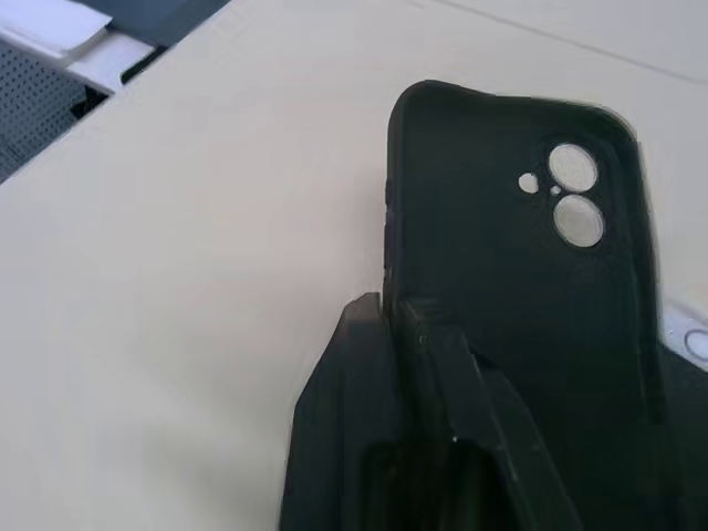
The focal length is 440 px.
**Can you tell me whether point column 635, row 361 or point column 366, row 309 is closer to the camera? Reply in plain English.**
Should be point column 366, row 309.

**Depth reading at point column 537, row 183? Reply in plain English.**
Estimated at 12 cm.

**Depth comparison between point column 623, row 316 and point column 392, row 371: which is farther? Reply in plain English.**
Point column 623, row 316 is further.

